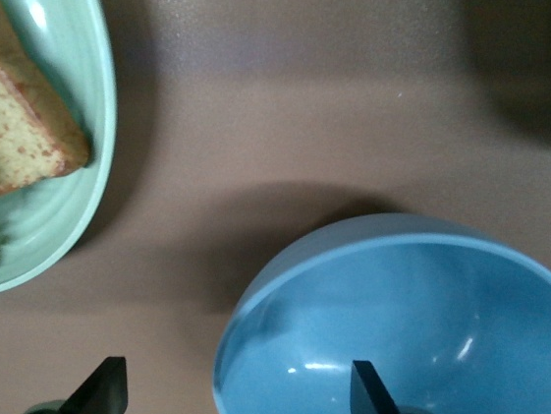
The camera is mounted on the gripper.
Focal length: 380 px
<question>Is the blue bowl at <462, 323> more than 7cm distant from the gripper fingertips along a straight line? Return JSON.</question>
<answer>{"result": true}</answer>
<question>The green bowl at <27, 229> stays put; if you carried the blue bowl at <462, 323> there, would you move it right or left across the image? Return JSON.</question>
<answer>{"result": "left"}</answer>
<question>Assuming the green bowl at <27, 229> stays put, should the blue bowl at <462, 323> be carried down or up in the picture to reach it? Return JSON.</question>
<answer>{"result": "up"}</answer>
